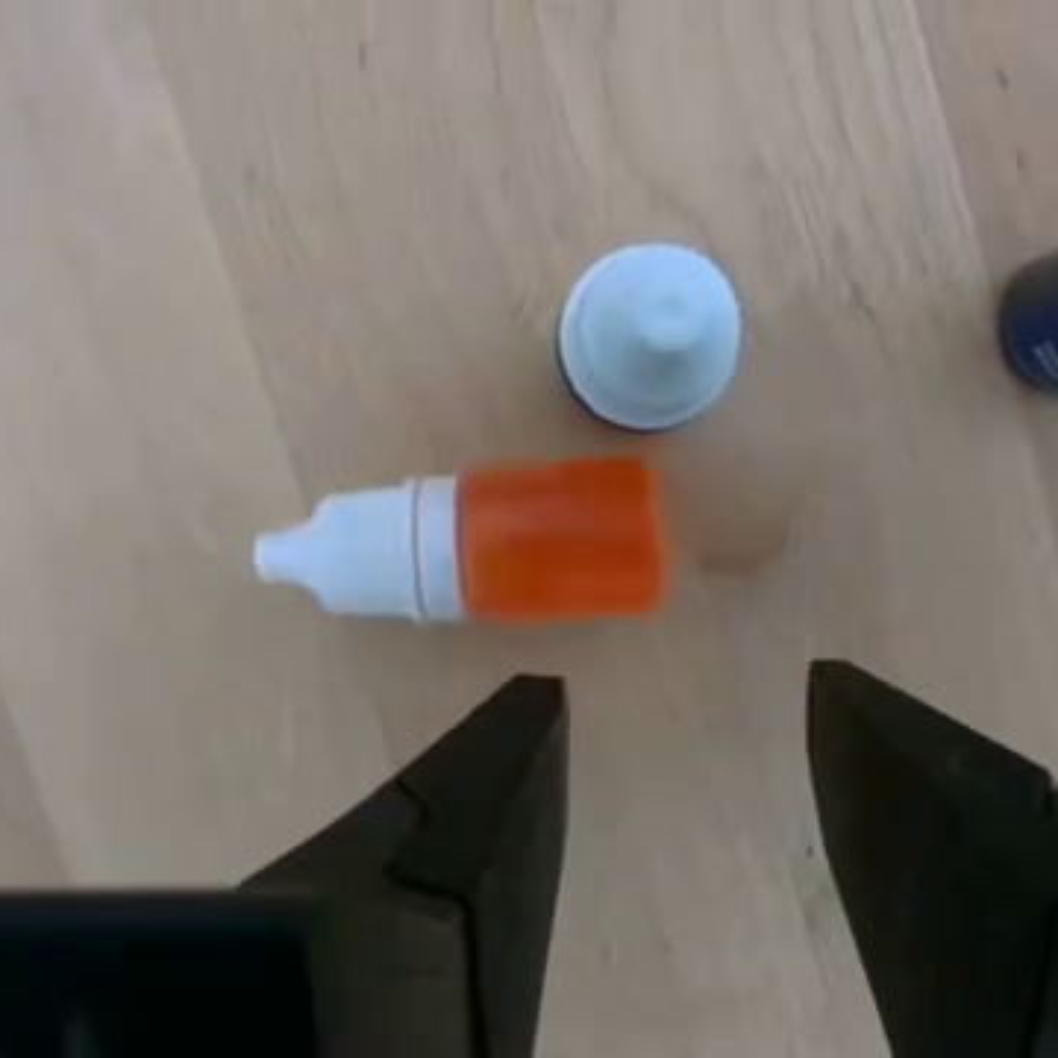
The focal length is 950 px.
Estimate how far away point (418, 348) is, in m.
0.120
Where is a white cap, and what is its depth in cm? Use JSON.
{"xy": [650, 330], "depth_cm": 7.9}
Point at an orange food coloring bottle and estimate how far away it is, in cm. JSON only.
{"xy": [492, 545], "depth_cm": 10.6}
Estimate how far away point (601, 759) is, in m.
0.124
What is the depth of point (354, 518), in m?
0.112
